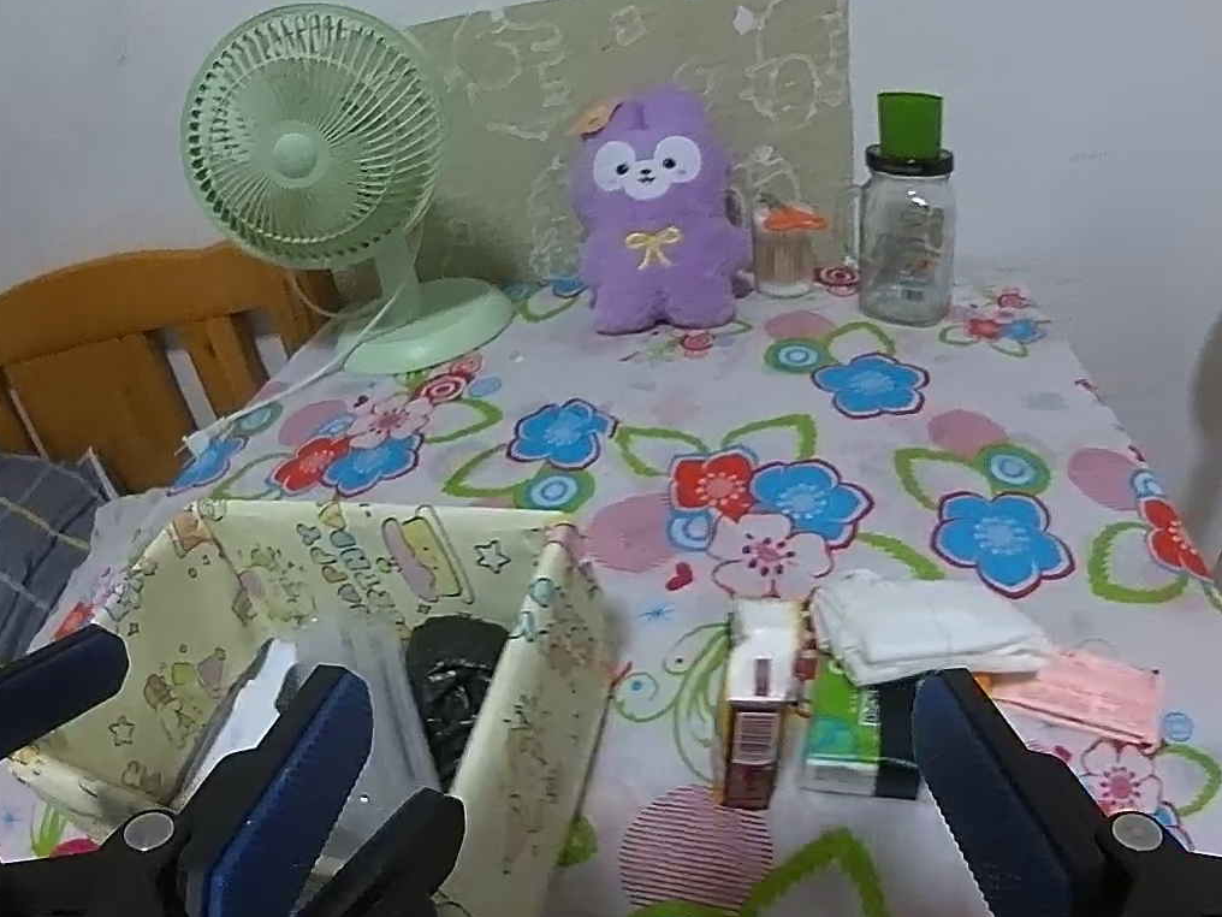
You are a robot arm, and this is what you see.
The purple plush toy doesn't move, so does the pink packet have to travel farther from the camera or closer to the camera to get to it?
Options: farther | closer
farther
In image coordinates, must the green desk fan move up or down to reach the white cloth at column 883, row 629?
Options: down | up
down
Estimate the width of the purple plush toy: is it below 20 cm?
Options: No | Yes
Yes
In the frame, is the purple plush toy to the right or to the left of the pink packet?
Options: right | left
left
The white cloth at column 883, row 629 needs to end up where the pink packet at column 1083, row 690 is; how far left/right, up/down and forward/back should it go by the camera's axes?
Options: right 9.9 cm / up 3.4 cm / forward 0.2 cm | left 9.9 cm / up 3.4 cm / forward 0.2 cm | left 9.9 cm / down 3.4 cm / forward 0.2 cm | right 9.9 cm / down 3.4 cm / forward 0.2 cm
right 9.9 cm / down 3.4 cm / forward 0.2 cm
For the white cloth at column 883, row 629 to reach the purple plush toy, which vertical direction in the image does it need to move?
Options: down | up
up
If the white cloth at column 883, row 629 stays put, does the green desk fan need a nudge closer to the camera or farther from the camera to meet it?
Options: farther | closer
closer
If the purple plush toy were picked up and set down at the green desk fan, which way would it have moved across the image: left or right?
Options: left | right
left
